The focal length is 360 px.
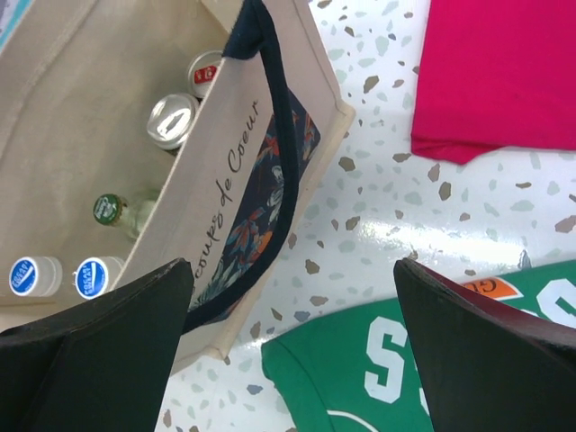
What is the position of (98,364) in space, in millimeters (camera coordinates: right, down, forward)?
(-44, 32, 79)

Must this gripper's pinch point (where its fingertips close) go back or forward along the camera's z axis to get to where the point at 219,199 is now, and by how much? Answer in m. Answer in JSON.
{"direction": "forward", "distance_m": 0.098}

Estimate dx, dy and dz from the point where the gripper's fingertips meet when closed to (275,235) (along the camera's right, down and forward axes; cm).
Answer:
(-1.5, -0.6, 15.1)

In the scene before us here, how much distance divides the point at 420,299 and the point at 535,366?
5.6cm

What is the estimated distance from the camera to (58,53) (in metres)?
0.255

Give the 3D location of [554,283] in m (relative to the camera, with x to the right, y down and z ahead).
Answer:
(0.230, 0.055, 0.310)

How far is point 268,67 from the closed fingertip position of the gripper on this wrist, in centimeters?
12.6

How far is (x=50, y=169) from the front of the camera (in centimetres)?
28.7

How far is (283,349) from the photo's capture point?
38.2 cm

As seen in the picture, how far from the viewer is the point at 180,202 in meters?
0.200

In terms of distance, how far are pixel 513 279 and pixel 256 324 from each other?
275 millimetres

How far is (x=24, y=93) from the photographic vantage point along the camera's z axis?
253mm

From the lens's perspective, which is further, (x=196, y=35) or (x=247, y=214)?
(x=196, y=35)

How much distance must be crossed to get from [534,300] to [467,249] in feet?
0.250

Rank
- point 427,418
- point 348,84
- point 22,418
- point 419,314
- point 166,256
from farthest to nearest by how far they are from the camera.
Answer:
point 348,84, point 427,418, point 166,256, point 419,314, point 22,418

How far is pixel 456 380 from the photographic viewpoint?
0.301 feet

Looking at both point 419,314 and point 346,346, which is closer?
point 419,314

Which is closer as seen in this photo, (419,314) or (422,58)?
(419,314)

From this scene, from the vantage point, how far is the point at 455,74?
379 mm

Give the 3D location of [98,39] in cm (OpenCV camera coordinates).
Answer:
(-15.1, -14.0, 26.9)

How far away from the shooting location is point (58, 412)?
0.221ft

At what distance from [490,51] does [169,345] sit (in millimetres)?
418

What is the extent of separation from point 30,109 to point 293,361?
1.070 feet

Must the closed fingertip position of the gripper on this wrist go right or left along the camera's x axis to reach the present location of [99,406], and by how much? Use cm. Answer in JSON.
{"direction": "left", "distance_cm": 4.3}

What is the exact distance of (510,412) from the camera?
0.231 feet

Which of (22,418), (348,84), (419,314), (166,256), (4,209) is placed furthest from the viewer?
(348,84)

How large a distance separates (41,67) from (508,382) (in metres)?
0.324
